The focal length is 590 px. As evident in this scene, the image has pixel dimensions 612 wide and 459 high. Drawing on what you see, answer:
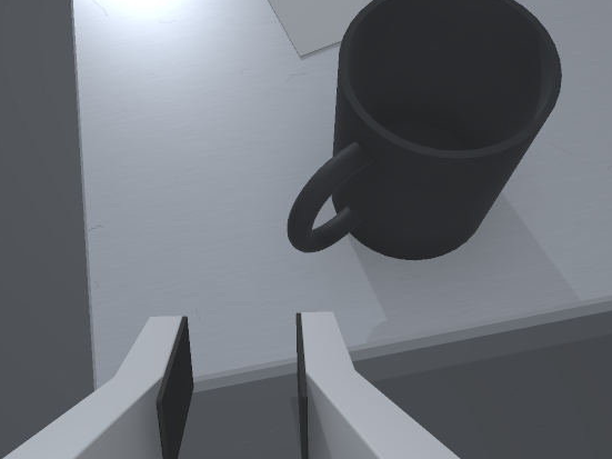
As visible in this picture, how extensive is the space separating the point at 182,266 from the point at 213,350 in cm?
4.5

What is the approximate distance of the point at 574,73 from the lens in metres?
0.33

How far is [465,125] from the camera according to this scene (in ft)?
0.97

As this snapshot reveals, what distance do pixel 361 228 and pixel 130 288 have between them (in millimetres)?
113

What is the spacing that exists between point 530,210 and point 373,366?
65.4cm

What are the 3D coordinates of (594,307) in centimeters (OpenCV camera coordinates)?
(13.7, 3.7, 28.6)

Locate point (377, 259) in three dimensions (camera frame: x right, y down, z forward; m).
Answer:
(0.034, 0.014, 0.286)

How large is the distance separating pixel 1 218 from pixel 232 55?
0.84 m

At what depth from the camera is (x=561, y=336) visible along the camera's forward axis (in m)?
0.93

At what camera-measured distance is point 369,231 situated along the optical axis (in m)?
0.27

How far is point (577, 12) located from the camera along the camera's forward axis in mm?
346

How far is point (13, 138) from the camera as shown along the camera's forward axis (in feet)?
3.56

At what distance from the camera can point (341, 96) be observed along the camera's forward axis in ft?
0.71

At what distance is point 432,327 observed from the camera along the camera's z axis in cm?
27.3
